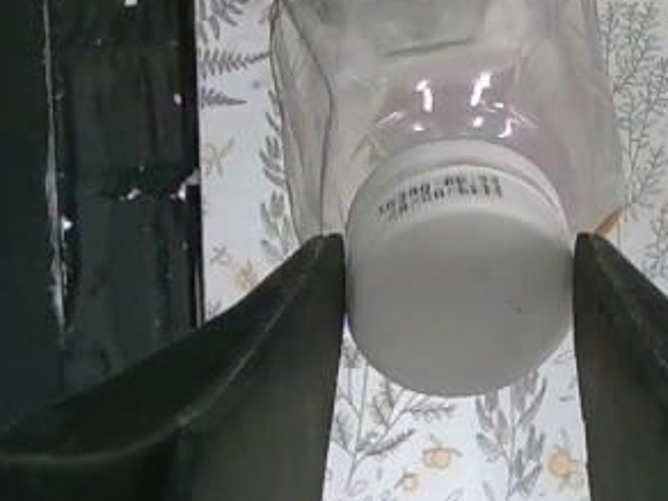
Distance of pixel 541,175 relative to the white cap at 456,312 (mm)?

28 millimeters

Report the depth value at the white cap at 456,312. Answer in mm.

147 millimeters

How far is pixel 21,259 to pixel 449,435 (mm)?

226 millimeters

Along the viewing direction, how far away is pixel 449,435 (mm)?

459 millimeters

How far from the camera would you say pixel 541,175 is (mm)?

152 millimeters

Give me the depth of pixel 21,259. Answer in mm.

464 millimeters

